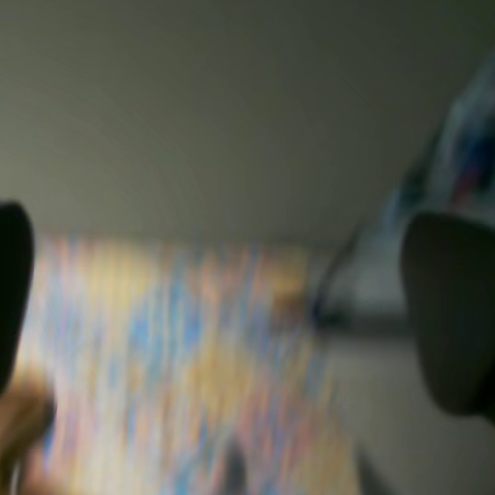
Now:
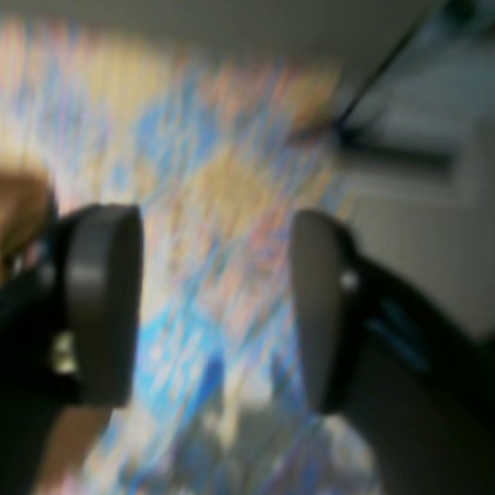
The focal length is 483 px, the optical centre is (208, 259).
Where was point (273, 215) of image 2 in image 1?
[258, 397]
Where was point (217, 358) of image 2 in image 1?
out of view
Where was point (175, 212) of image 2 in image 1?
[165, 403]
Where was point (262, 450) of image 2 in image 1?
out of view
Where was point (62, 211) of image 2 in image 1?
[59, 414]
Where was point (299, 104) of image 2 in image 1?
[276, 288]
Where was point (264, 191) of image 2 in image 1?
[248, 374]
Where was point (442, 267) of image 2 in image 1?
[430, 436]
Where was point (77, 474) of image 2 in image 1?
out of view
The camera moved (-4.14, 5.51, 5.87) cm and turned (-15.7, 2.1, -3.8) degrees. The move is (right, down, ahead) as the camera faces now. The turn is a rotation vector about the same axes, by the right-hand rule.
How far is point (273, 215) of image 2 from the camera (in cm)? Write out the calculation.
In image 1: (258, 397)
Lens distortion: small
With the camera's turn undone = (258, 397) rotated by (15.7, -2.1, 3.8) degrees = (234, 263)
Disparity in y = 263 - 215 = 48 px
Pixels from centre = 263 - 259 = 4 px
Depth = (focal length * move down - pixels from centre * move ahead) / disparity = (483 * 5.51 - 4 * 5.87) / 48 = (2661.33 - 23.48) / 48 = 2637.85 / 48 = 55.0 cm
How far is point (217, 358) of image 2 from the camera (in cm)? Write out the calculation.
In image 1: out of view, so can't triangulate
Estimated depth ≈ 46.8 cm
